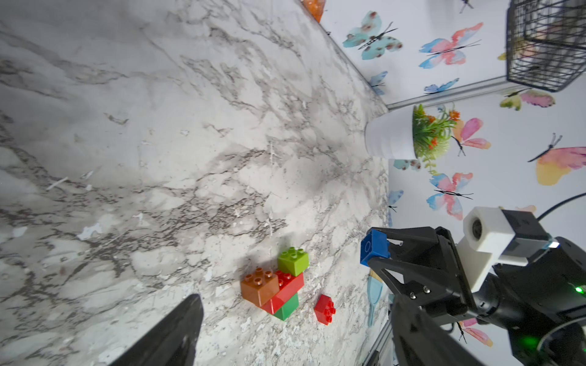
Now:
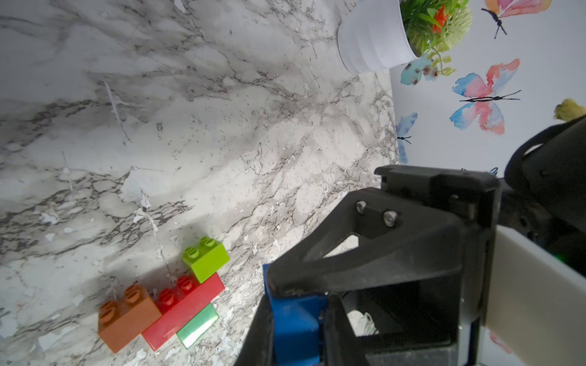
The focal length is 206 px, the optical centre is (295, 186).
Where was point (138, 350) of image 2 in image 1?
[247, 317]
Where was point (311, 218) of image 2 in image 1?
[338, 252]
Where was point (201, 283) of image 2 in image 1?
[296, 276]
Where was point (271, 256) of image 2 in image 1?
[315, 274]
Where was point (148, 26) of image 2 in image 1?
[291, 114]
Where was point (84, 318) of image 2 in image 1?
[234, 282]
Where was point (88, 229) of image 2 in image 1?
[247, 224]
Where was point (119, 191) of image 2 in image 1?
[263, 205]
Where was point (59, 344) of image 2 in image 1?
[222, 295]
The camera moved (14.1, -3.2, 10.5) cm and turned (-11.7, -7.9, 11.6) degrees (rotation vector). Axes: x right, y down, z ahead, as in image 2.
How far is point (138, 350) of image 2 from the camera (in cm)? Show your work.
In image 1: (247, 317)
Lens distortion: small, but non-square pixels can throw off triangulation
Depth ≈ 17.8 cm
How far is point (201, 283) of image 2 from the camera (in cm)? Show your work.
In image 1: (296, 276)
Lens distortion: small, but non-square pixels can throw off triangulation
Depth ≈ 18.4 cm
